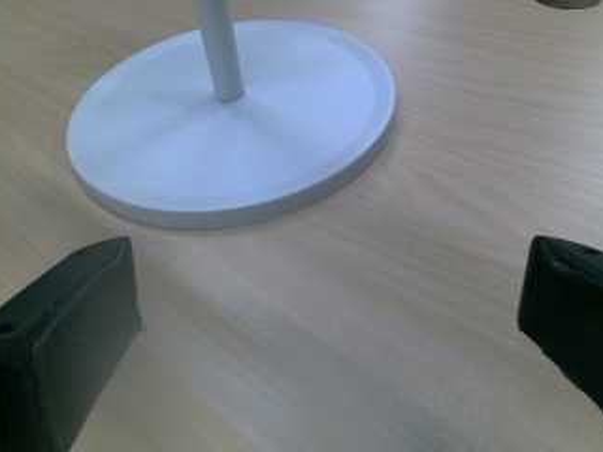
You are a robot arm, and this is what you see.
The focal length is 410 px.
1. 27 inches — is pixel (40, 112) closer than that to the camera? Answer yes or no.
Yes.
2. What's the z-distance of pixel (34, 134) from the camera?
The range from the camera to pixel (34, 134) is 10.6 inches.
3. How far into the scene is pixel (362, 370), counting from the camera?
In camera coordinates, pixel (362, 370) has a depth of 5.9 inches.
